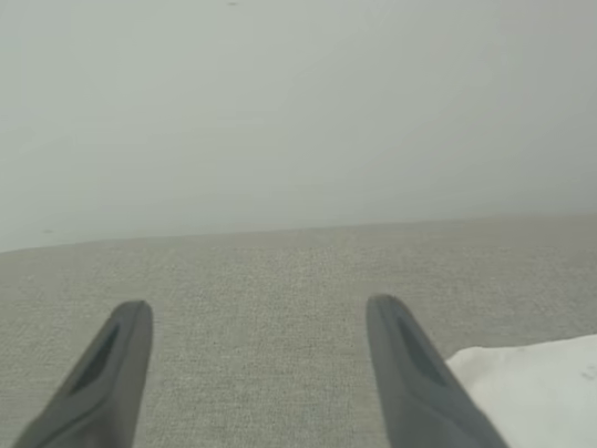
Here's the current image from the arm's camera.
<question>I need to know which is nearer the camera, the point at (x=164, y=23) or the point at (x=95, y=289).</question>
<answer>point at (x=95, y=289)</answer>
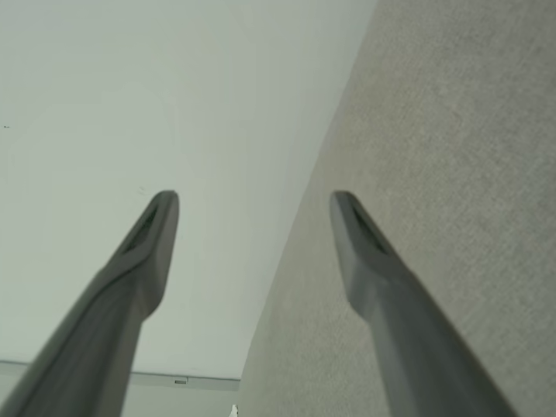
<question>I need to know which is nearer the camera, the point at (x=314, y=12) or the point at (x=230, y=121).</question>
<answer>point at (x=314, y=12)</answer>
